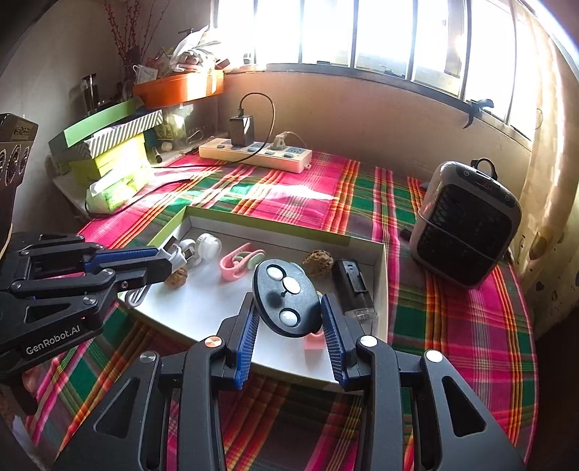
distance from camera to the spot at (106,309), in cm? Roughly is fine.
8 centimetres.
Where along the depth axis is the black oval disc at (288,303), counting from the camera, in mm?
108 millimetres.
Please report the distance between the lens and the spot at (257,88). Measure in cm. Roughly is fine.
51 centimetres.
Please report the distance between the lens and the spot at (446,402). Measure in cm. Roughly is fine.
4 centimetres.
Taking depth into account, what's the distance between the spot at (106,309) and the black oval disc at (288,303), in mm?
94 millimetres.
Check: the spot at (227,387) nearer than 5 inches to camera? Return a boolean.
True
